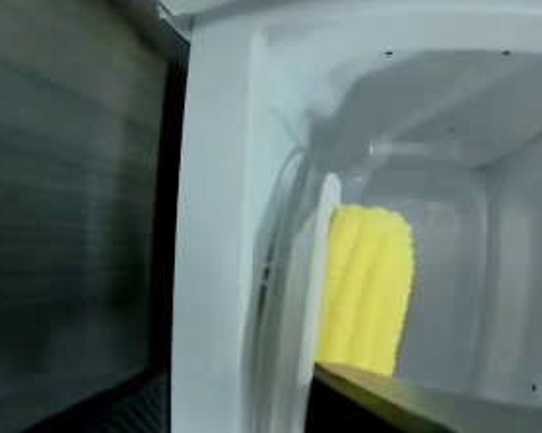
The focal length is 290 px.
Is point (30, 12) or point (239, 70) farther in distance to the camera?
point (239, 70)

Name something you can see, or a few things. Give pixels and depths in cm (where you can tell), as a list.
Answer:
- yellow corn [368,284]: 12.5 cm
- glass turntable [284,317]

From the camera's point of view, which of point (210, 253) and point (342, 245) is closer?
point (210, 253)

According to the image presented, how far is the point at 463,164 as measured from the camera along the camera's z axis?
28.4 centimetres

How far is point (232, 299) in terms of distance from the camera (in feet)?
0.321

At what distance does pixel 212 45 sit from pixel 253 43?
0.054ft

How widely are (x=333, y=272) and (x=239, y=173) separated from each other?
6.0 cm

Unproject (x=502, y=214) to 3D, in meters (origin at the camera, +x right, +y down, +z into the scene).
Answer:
(0.233, -0.004, 0.260)

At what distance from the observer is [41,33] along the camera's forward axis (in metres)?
0.066

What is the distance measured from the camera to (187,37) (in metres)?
0.111

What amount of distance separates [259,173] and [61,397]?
0.107 m

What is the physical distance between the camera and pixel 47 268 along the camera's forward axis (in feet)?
0.244

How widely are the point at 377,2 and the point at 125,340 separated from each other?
158 millimetres

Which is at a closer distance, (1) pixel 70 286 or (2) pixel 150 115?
(1) pixel 70 286

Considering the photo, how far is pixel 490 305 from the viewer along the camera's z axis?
10.28 inches

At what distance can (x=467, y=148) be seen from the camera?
25.6 centimetres

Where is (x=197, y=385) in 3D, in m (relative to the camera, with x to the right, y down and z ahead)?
(-0.027, 0.064, 0.098)

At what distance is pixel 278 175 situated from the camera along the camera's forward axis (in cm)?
13.0
